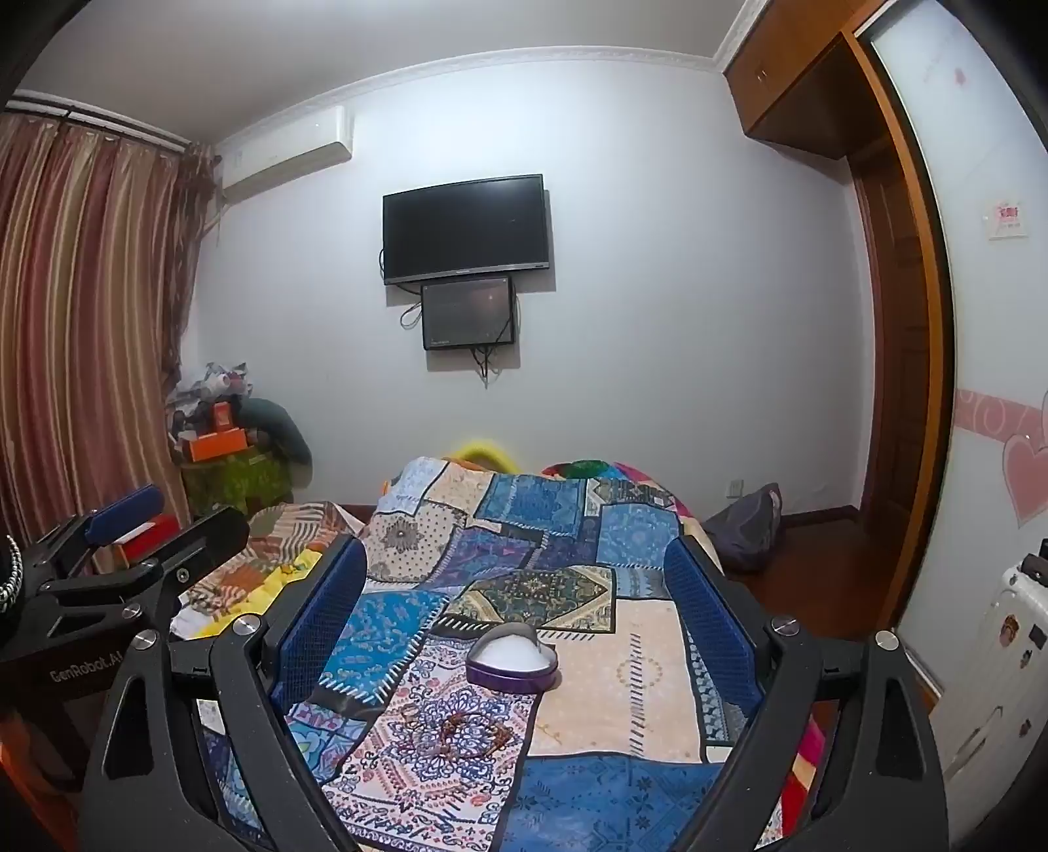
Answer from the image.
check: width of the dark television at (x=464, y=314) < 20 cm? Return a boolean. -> false
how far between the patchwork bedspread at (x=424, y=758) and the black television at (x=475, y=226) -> 174.5 cm
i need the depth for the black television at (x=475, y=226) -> 156.2 cm
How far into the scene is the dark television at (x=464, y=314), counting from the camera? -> 163.7 cm
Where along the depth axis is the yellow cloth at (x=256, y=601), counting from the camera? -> 64.9 cm
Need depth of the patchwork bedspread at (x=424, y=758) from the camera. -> 28.1 cm
